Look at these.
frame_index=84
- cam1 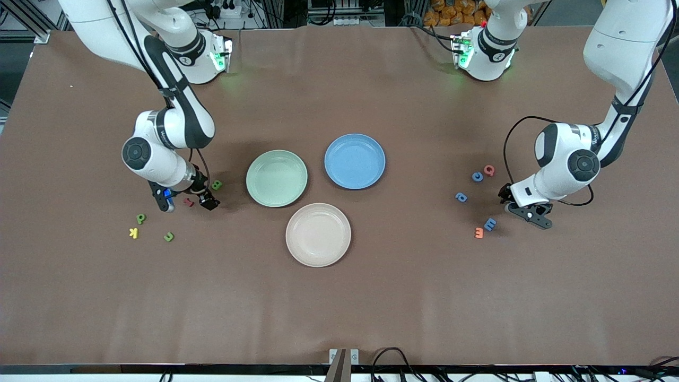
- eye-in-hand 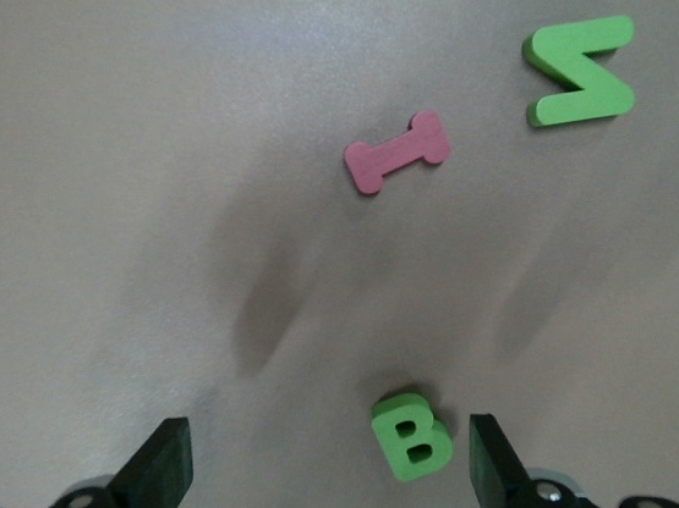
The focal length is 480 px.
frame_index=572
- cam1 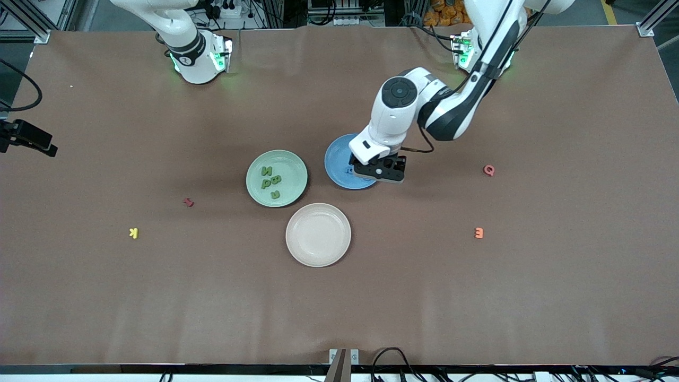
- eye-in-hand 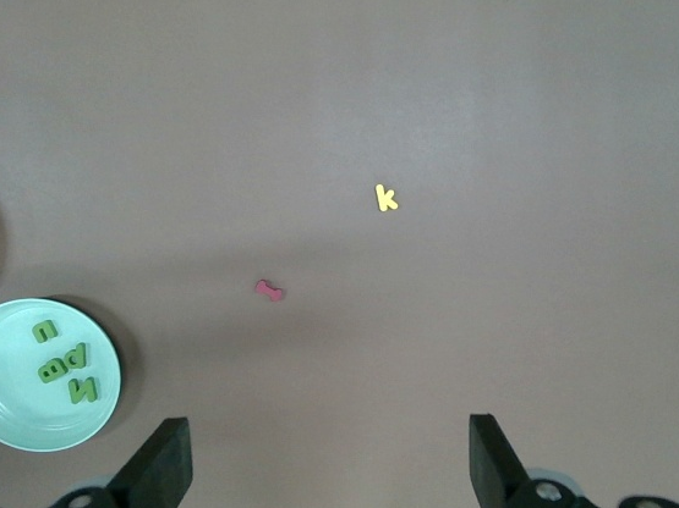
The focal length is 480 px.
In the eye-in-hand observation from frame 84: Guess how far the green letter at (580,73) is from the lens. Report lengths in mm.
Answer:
143 millimeters.
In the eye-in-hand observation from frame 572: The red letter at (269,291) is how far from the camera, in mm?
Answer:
603 millimeters.
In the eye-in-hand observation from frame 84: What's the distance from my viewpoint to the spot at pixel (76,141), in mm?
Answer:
157 millimeters.
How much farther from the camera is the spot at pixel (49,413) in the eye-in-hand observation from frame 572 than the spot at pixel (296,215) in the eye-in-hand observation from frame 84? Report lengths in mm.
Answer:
465 millimeters.
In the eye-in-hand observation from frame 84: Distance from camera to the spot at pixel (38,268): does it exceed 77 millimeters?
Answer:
Yes.
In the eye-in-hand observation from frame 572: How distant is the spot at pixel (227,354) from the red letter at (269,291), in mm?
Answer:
102 millimeters.
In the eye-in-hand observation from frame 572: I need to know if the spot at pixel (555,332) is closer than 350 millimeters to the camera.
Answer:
No.
